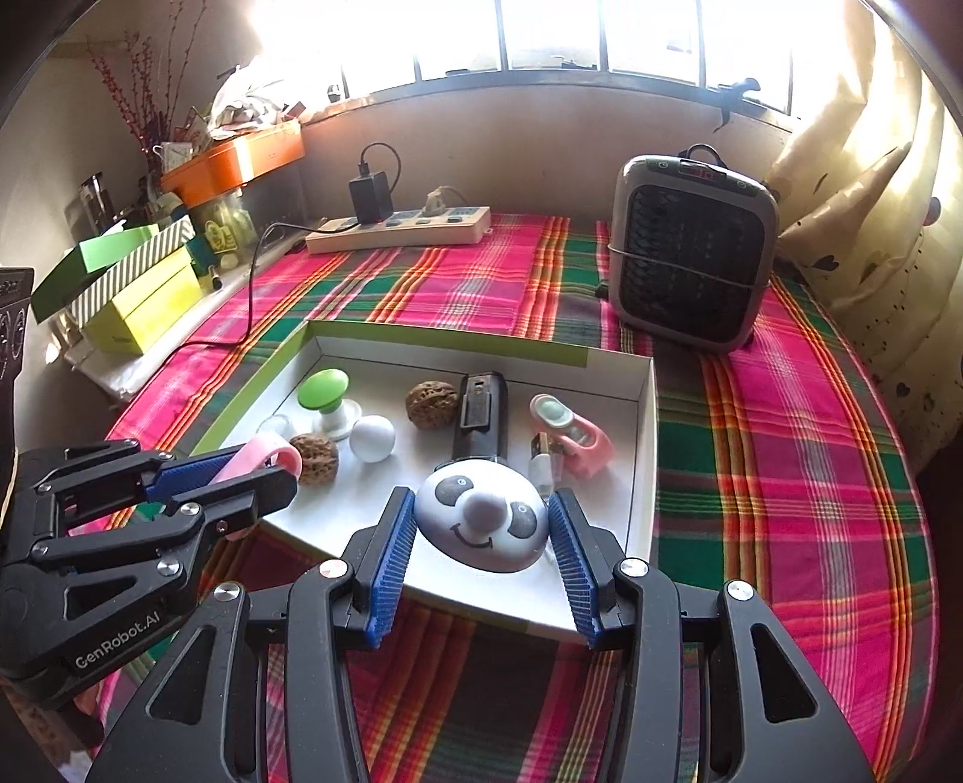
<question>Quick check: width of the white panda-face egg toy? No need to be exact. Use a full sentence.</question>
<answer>A gripper closing on the white panda-face egg toy needs an opening of about 4 cm.</answer>
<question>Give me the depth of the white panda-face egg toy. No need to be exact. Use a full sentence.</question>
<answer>The image puts the white panda-face egg toy at a depth of 11 cm.</answer>
